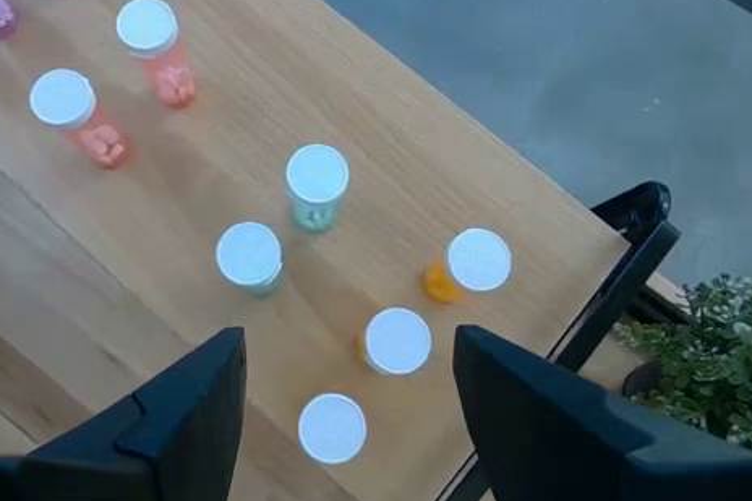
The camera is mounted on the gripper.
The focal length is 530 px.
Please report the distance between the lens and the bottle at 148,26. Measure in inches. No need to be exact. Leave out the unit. 9
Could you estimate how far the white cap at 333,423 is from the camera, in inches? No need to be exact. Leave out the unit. 8
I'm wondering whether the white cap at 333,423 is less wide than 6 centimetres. Yep
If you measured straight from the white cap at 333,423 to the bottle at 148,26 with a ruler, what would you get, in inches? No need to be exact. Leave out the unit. 7
